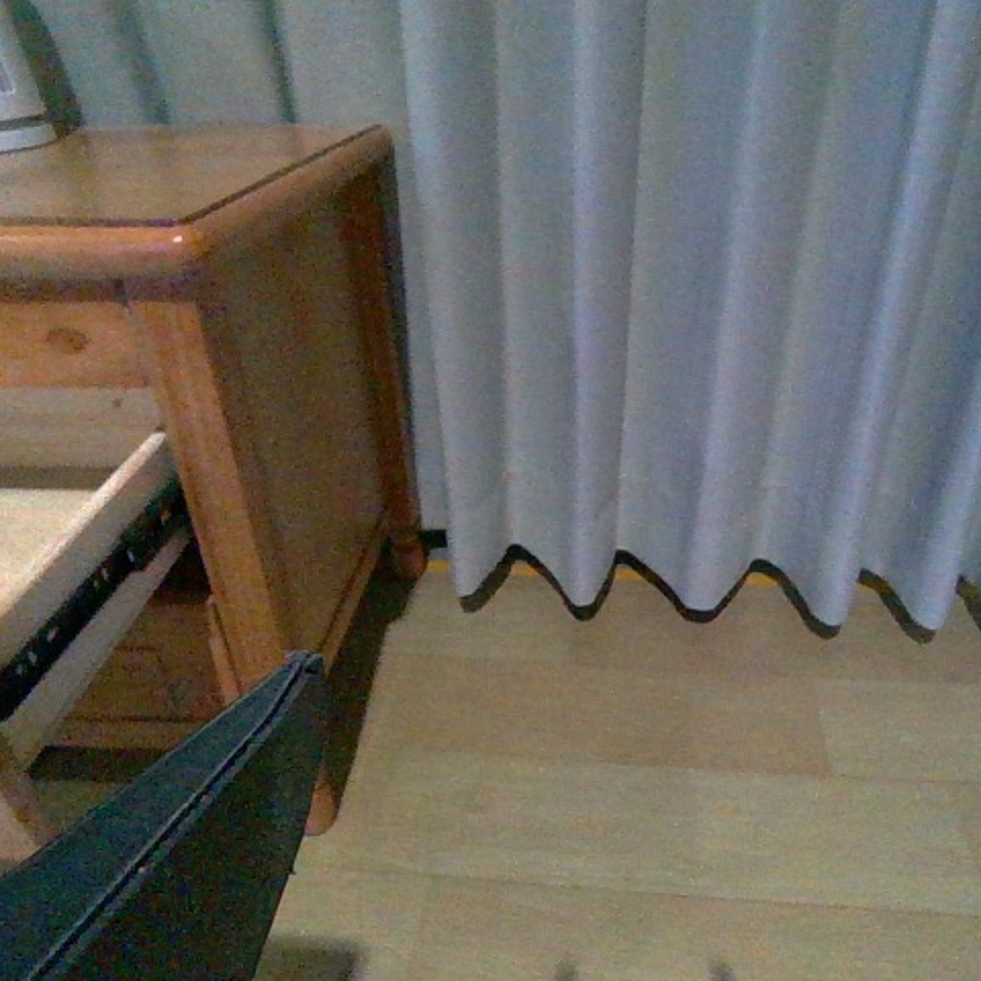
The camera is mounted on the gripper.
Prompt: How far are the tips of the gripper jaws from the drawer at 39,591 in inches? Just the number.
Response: 16.0

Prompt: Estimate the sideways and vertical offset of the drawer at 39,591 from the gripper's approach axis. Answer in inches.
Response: left by 10.9, then down by 6.6

